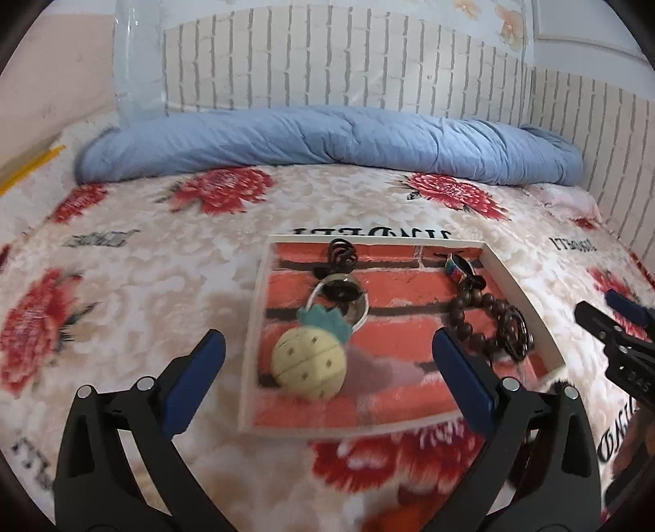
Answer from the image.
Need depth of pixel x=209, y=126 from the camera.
0.61 metres
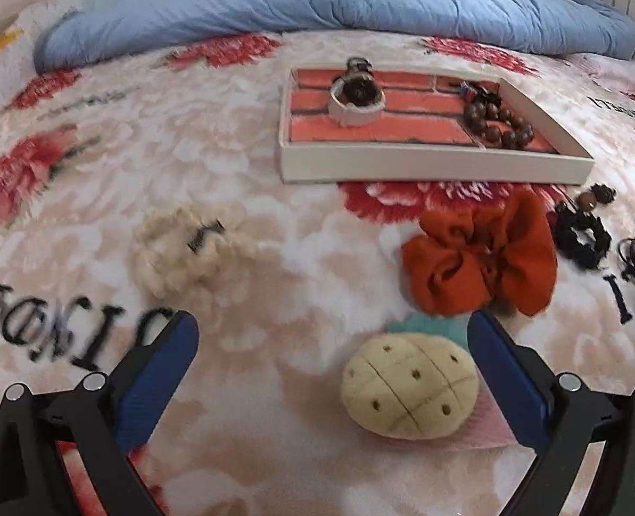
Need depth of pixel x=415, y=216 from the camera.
0.24 metres
